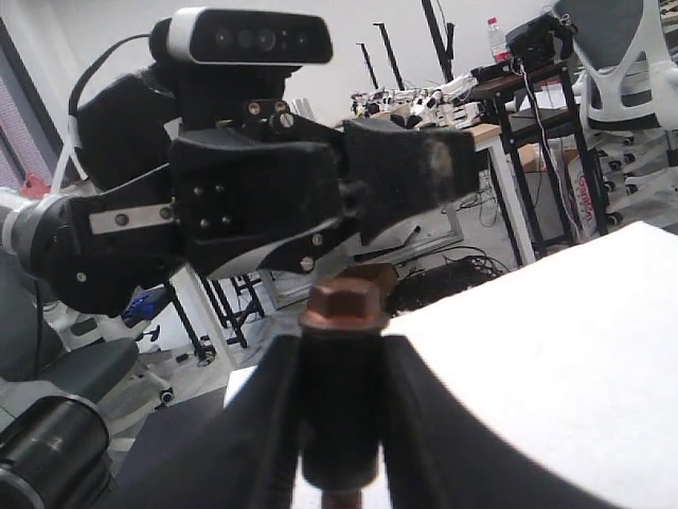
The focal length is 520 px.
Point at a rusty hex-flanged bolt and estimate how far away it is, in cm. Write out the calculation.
Pixel: (344, 304)
Edge pixels: (307, 305), (380, 305)
Size in the image = 380 - 307 = 73 px
Real size: about 1.6 cm
Distance = focal length * real size / size in the image = 520 * 1.6 / 73 = 11.4 cm
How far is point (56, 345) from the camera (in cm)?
225.4
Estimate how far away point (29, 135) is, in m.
3.66
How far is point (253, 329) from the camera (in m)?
2.76
